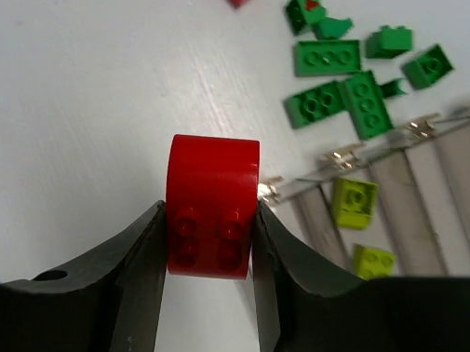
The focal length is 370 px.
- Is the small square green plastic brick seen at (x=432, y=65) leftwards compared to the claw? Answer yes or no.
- No.
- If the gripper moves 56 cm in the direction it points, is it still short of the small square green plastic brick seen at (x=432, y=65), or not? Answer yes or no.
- No.
